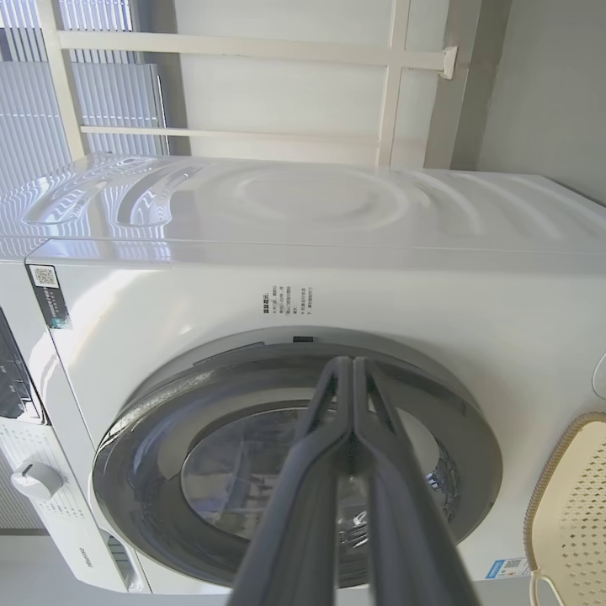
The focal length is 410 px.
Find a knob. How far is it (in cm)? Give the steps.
Position in the image: (34, 478)
Edges: (15, 470), (56, 490)
Apparent size = √((56 - 15)² + (490 - 470)²) = 46 px
Physical size ≈ 5.3 cm
Depth = focal length · physical size / apparent size = 410 · 5.3 / 46 = 47.2 cm
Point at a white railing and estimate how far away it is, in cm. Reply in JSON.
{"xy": [390, 55], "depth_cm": 91.6}
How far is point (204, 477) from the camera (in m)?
0.476
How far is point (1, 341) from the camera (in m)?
0.375
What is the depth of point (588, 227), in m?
0.489
